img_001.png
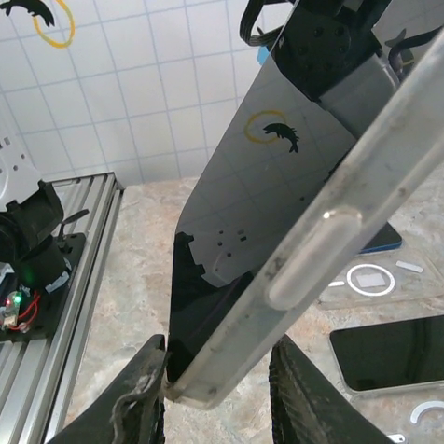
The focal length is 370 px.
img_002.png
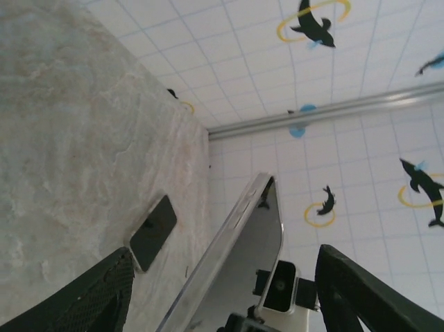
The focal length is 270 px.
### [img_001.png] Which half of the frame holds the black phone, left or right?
right

